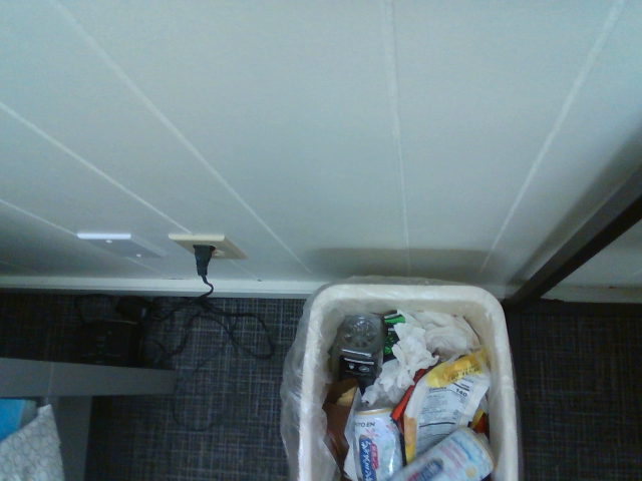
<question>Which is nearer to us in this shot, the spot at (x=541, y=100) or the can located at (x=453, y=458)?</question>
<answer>The spot at (x=541, y=100).</answer>
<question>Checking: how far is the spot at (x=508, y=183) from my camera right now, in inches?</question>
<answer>24.3 inches.</answer>
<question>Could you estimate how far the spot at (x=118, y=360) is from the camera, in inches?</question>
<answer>51.2 inches.</answer>
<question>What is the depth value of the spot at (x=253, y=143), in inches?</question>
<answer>22.2 inches.</answer>
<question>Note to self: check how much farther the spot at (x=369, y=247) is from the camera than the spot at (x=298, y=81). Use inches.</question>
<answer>16.5 inches.</answer>
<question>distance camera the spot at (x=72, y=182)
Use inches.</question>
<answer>27.4 inches.</answer>
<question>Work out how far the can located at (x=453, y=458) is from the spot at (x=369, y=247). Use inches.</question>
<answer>11.9 inches.</answer>
